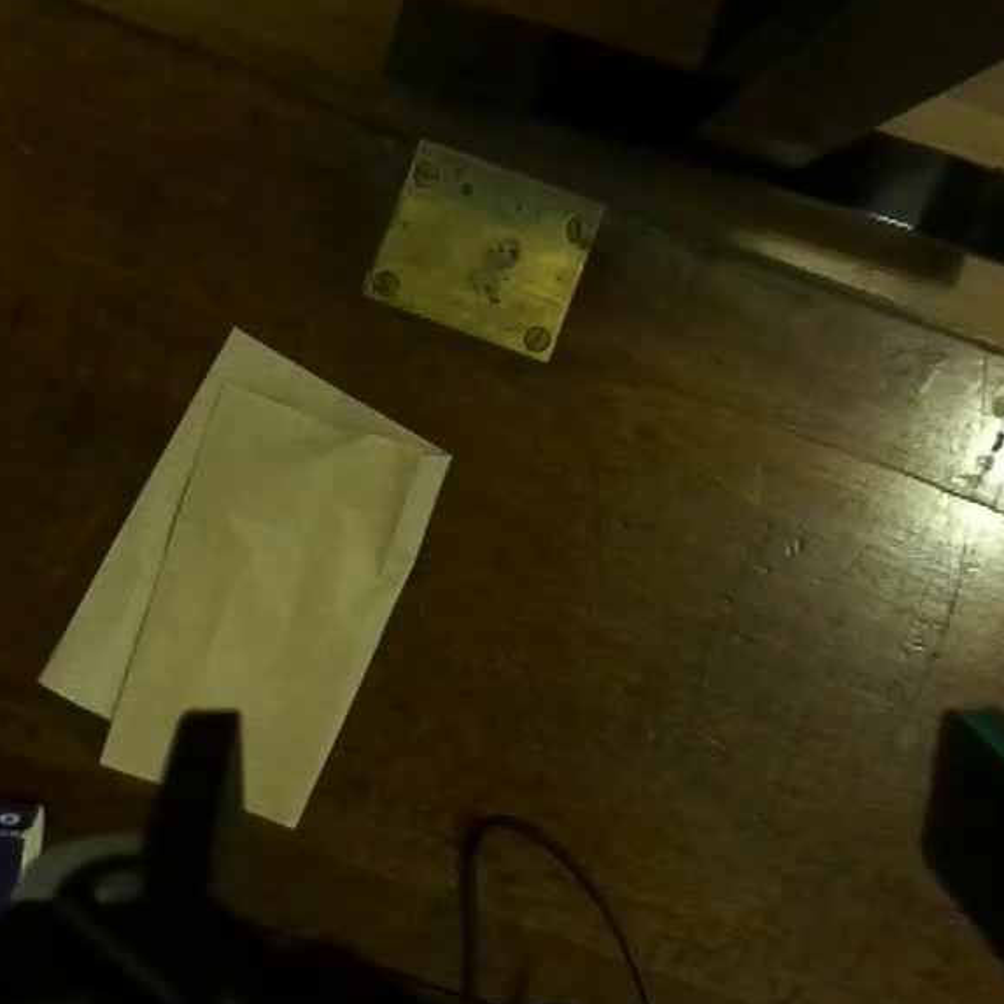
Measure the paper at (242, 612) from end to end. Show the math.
Real span ≈ 17.7 cm
Endpoints: (153, 778), (356, 402)
Apparent span = √((356 − 153)² + (778 − 402)²) = 427 px
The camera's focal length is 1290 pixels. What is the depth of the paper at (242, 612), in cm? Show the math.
Depth = focal length × real span ÷ apparent span = 1290 × 17.7 ÷ 427 = 53.5 cm
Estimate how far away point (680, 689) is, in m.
0.538
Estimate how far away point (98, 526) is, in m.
0.527
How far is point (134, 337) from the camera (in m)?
0.520
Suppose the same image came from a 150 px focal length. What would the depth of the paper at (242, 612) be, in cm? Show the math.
Depth = focal length × real span ÷ apparent span = 150 × 17.7 ÷ 427 = 6.2 cm
